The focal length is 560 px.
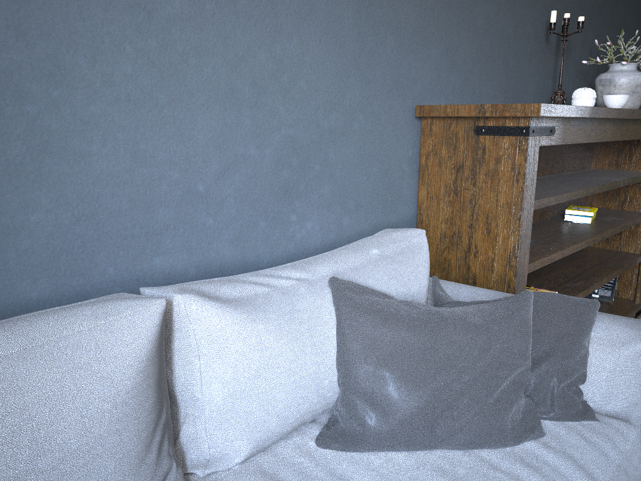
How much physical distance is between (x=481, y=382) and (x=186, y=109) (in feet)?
3.02

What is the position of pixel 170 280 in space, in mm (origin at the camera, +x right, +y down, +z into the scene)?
(-371, 76, 1373)

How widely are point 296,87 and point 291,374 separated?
2.73 feet

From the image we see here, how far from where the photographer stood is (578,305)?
56.1 inches

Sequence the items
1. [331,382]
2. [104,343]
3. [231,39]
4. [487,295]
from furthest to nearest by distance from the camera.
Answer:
1. [487,295]
2. [231,39]
3. [331,382]
4. [104,343]

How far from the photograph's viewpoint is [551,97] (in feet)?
9.38

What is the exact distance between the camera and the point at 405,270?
151cm

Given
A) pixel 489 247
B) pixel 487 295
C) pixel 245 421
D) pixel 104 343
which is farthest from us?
pixel 489 247

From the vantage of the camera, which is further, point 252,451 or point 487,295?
point 487,295

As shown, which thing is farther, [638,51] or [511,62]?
[638,51]

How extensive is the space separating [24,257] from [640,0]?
4.04 meters

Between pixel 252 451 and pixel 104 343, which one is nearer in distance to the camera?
pixel 104 343

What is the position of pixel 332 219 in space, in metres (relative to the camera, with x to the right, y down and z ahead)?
(0.04, -0.10, 1.77)

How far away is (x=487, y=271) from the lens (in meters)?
1.93

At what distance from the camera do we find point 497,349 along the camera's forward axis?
1214 mm

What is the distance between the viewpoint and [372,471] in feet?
3.70

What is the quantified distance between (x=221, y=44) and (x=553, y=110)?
3.43ft

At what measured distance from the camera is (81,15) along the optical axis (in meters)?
1.12

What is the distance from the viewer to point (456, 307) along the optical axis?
4.67ft

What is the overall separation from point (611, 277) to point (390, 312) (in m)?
2.04

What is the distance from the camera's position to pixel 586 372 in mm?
1392

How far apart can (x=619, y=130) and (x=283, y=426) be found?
205 centimetres

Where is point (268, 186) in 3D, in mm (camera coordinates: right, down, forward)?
(-145, -175, 1558)
